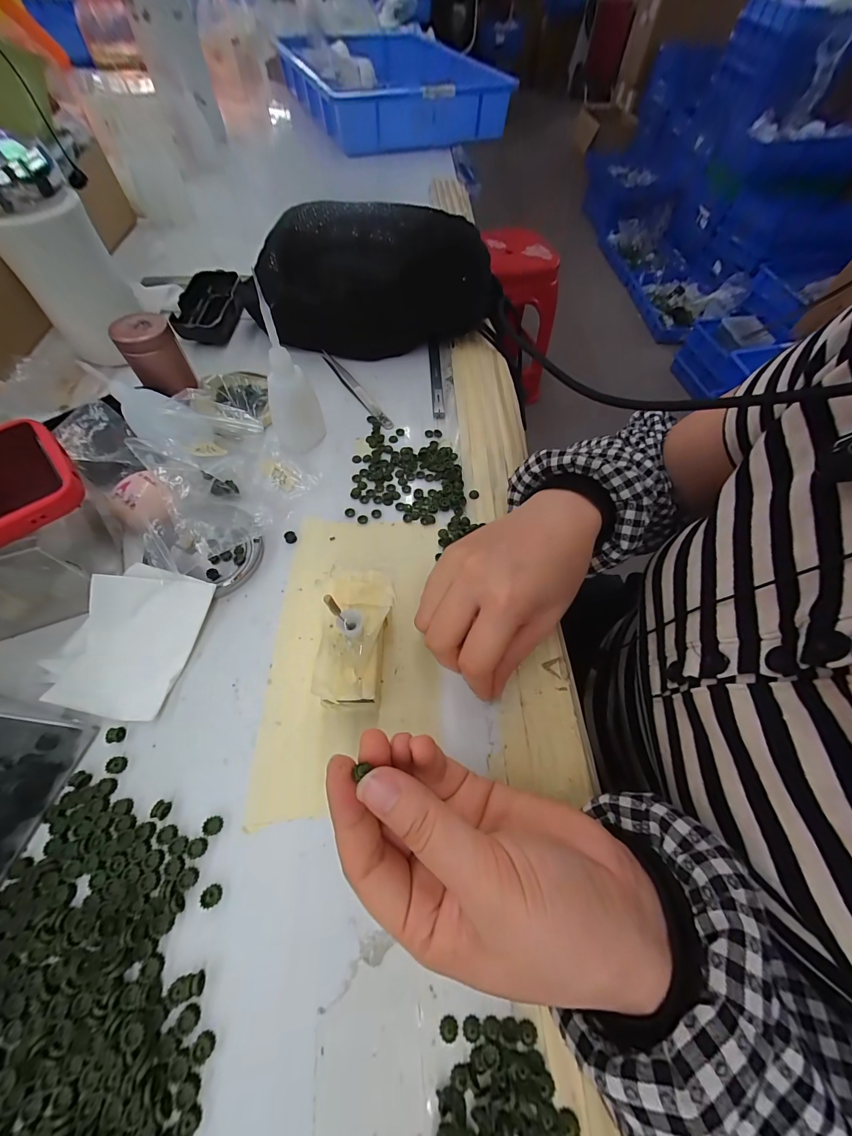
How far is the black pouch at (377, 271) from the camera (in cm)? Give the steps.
Opposite edges: (258, 282), (500, 288)
True size parallel to the image plane ≈ 24.3 cm
Size in the image = √((500 - 258)² + (288 - 282)²) = 242 px
Focal length ≈ 360 px
Distance from the camera = focal length · true size / size in the image = 360 · 24.3 / 242 = 36.1 cm
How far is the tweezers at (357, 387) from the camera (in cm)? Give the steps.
Opposite edges: (323, 352), (390, 429)
True size parallel to the image plane ≈ 10.2 cm
Size in the image = √((390 - 323)² + (429 - 352)²) = 102 px
Distance from the camera = focal length · true size / size in the image = 360 · 10.2 / 102 = 36.0 cm
